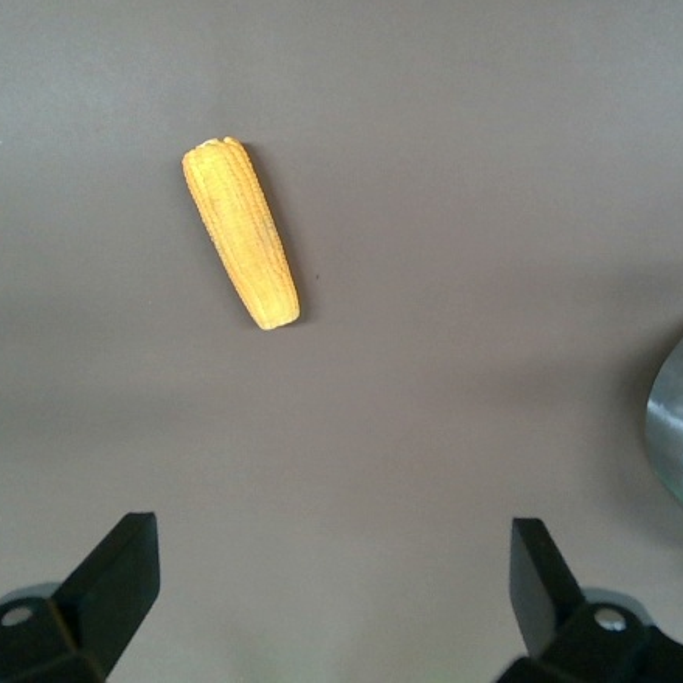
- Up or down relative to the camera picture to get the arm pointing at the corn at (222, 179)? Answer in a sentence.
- To point right at the corn, the image-frame shift for the gripper is up.
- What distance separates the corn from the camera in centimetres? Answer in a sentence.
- Looking through the camera, the corn is about 45.0 cm away.
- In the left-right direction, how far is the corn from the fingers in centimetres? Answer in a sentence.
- Seen from the wrist camera, the corn is offset from the fingertips by 10.4 cm left.
